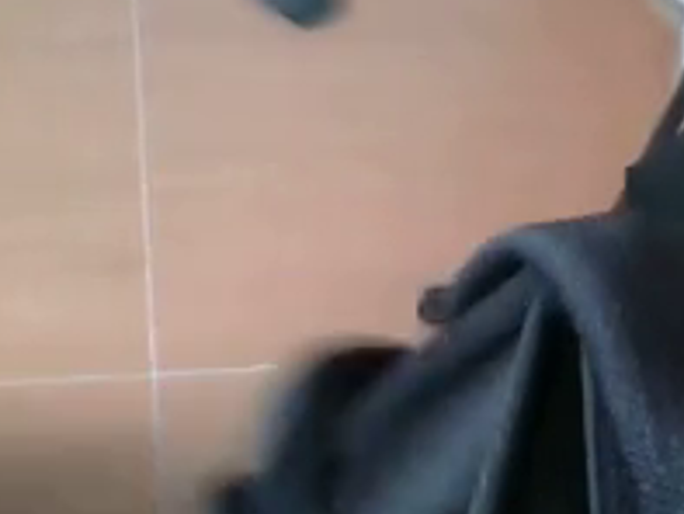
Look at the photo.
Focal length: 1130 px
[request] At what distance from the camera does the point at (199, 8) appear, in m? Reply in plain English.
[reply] The depth is 1.67 meters.
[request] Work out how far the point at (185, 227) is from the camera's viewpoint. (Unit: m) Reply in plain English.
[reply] Approximately 1.46 meters.
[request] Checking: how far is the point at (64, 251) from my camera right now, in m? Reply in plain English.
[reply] Maybe 1.42 meters.
